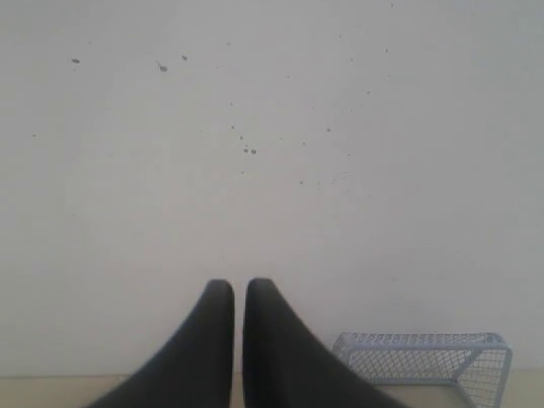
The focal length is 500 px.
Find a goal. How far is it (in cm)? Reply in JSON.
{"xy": [425, 369], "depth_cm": 69.8}
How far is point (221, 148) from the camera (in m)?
0.593
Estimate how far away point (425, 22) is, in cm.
56.4
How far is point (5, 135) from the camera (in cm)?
56.9
